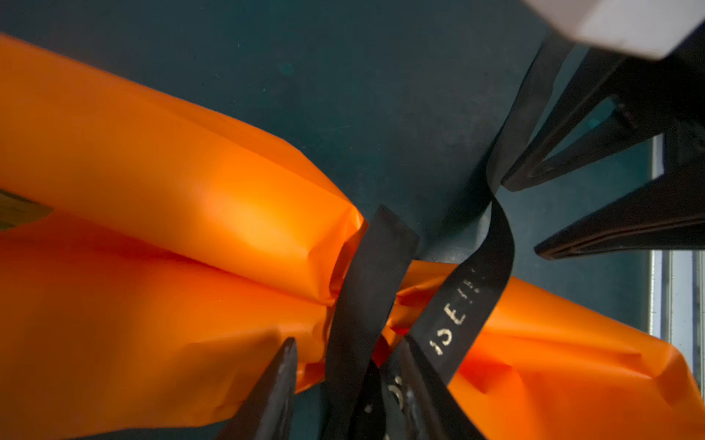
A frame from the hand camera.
For the spot at pixel (397,209) and the spot at pixel (299,284), how much farther from the camera is the first in centimeters? -> 8.8 cm
What's the range from the camera to the spot at pixel (218,318) in centimeters? -> 9.7 cm
Report the depth value at the spot at pixel (514,179). Give it in centimeters. -> 16.1 cm
Estimate the camera's range to the spot at pixel (288,226). Give it in centimeters. -> 10.0 cm
What's the depth of the spot at pixel (298,189) in this frame in centimeters? -> 10.5 cm
please estimate depth for the spot at pixel (244,173)
Give it in centimeters. -> 9.5 cm
